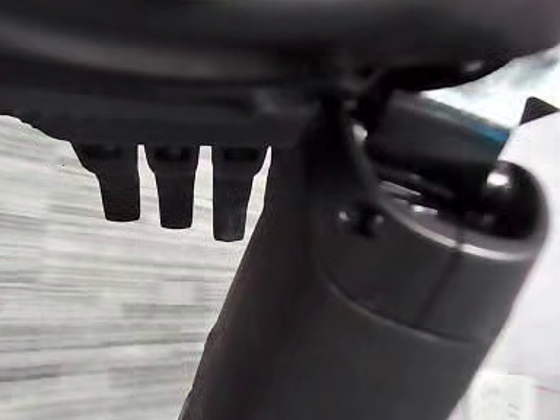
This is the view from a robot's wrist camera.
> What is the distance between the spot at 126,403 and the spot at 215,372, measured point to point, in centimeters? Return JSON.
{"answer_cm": 71.6}
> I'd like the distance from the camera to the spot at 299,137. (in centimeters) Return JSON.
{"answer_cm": 6.1}
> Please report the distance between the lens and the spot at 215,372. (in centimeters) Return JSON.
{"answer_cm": 7.2}
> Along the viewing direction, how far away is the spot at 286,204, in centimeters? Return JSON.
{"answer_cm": 6.2}
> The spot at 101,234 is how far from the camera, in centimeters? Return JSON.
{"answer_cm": 66.0}
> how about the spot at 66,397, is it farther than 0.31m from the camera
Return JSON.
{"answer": true}
